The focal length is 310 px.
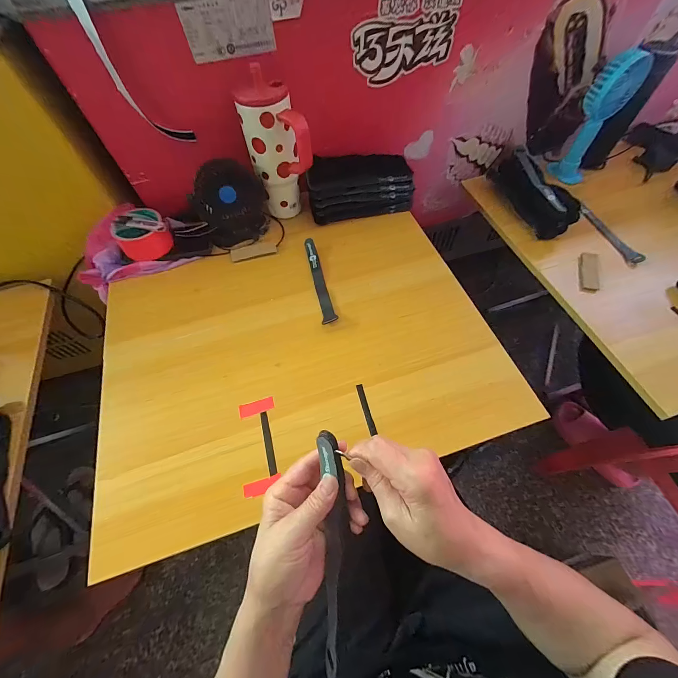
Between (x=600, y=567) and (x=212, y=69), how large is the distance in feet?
4.05

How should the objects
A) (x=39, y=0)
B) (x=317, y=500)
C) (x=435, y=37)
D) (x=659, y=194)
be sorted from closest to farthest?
(x=317, y=500), (x=39, y=0), (x=435, y=37), (x=659, y=194)

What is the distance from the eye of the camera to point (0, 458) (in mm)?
464

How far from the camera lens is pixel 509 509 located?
34.11 inches

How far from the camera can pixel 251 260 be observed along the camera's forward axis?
587 millimetres

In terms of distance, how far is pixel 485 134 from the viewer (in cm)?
69.4

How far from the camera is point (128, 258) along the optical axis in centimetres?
58.2

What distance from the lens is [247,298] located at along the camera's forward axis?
547 mm

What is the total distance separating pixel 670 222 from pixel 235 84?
3.067ft

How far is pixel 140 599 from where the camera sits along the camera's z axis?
78.7 centimetres

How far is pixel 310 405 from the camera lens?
1.528ft

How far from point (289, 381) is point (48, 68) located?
57.2cm

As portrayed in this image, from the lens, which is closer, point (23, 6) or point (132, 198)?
point (23, 6)

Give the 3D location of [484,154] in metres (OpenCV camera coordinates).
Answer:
(0.345, -0.439, 0.735)

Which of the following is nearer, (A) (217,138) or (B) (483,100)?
(A) (217,138)

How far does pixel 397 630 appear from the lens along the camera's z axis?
0.38 metres

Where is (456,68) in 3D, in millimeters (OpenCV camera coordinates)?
(212, -489, 559)

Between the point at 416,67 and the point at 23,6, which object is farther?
the point at 416,67

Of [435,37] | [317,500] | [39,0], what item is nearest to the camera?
[317,500]

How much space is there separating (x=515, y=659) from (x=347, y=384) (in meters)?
0.35

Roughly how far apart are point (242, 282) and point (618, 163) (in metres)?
0.93

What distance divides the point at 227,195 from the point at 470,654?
2.350ft

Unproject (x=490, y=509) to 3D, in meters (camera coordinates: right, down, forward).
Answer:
(0.425, 0.480, 0.867)
